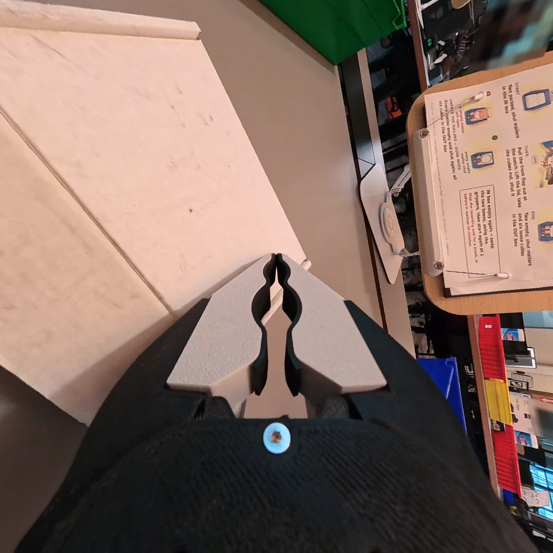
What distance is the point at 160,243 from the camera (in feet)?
0.337

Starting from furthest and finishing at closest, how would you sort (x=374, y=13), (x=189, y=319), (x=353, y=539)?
1. (x=374, y=13)
2. (x=189, y=319)
3. (x=353, y=539)

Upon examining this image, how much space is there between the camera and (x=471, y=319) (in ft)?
4.428

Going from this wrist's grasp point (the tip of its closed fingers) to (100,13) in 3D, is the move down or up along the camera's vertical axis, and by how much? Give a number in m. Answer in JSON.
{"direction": "up", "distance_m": 0.090}

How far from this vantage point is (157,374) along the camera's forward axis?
66 mm

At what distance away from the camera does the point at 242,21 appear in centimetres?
23.3

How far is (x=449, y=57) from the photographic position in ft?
5.298

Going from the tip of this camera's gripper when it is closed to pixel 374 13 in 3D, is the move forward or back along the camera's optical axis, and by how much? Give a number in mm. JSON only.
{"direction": "forward", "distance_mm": 140}

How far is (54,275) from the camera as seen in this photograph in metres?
0.082

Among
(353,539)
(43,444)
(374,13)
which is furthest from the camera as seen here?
(374,13)

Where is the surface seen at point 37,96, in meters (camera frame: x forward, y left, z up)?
(0.078, 0.081, 0.061)

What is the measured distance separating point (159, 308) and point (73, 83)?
90 millimetres

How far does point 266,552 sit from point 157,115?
0.148 meters

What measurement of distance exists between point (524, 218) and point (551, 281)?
9.2 cm

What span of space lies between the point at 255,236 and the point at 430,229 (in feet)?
0.982

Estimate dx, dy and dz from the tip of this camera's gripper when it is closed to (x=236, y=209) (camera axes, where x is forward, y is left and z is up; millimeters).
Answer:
(-18, 23, 24)

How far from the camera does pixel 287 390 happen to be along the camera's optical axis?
229 millimetres

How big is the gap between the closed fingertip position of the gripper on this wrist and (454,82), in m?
0.410

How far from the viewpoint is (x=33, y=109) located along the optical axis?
0.077m

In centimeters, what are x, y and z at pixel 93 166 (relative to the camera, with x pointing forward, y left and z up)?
(8.8, 6.9, 4.2)

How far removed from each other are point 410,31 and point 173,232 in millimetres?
2065

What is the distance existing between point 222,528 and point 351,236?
1.225ft

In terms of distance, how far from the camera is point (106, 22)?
9.4cm

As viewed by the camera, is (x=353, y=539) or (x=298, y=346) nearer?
(x=353, y=539)

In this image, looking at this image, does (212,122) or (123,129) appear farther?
(212,122)

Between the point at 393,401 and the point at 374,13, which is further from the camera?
the point at 374,13

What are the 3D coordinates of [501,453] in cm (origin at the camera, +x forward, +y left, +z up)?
(147.4, -142.7, -112.5)
